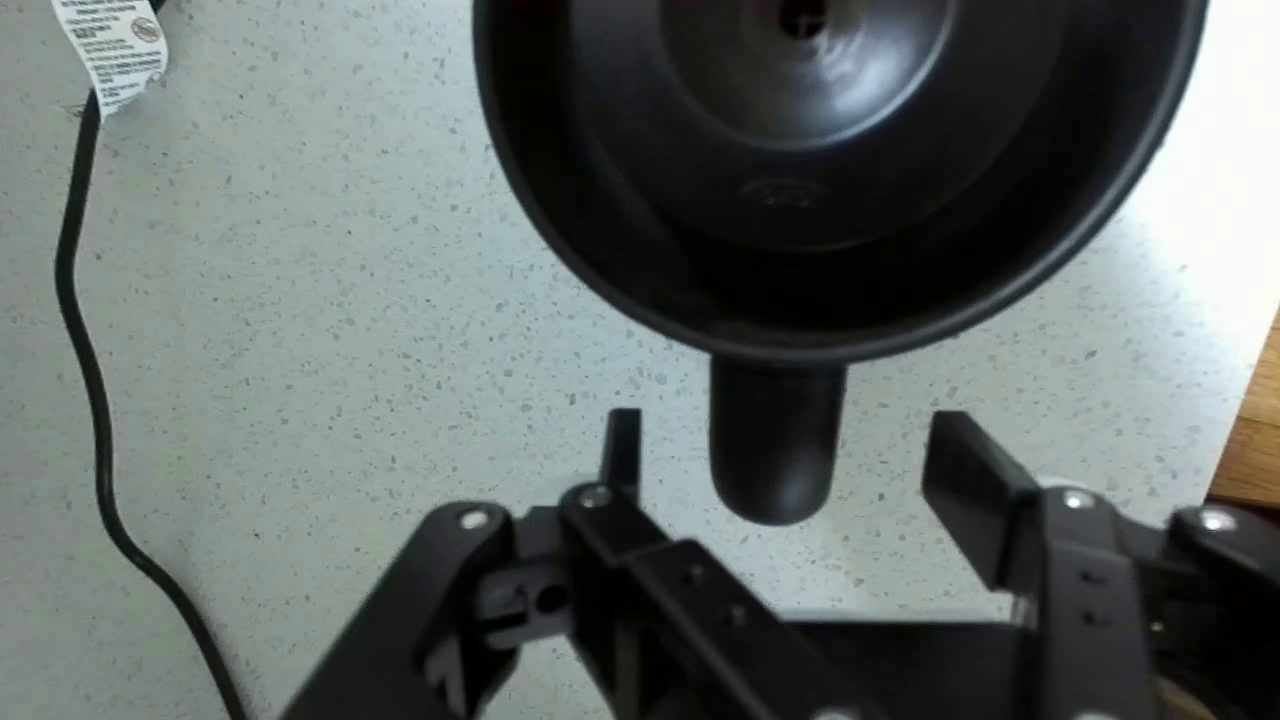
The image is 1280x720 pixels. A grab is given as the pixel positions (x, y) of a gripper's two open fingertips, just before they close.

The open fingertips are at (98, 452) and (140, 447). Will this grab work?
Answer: Yes

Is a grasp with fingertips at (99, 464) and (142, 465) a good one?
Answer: Yes

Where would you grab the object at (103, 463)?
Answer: [[81, 447], [157, 441]]

